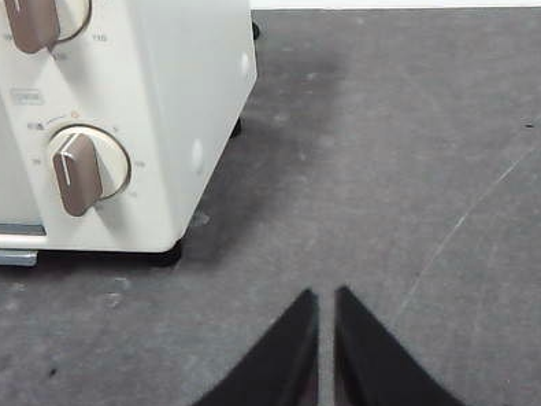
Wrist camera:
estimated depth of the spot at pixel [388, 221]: 35.6cm
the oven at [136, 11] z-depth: 24.3cm
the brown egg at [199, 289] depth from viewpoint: brown egg not found
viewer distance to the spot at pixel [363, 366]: 8.8cm
